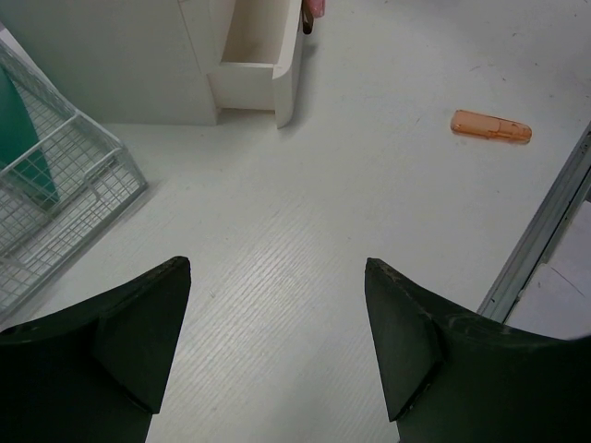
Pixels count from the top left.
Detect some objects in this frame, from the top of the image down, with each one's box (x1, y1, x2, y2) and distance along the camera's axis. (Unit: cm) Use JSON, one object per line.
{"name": "white drawer unit", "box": [0, 0, 303, 126], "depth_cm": 34.2}
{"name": "white wire basket", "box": [0, 42, 147, 323], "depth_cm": 39.5}
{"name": "green plastic object", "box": [0, 68, 59, 210], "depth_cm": 36.0}

